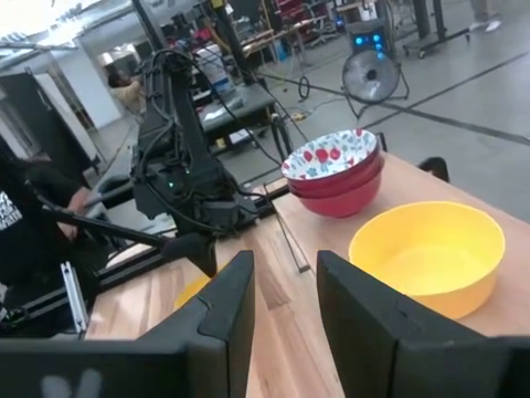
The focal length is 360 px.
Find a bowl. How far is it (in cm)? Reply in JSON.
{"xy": [427, 247], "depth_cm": 34.1}
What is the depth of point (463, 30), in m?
4.472
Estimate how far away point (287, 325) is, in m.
0.537
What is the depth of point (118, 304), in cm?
76.0
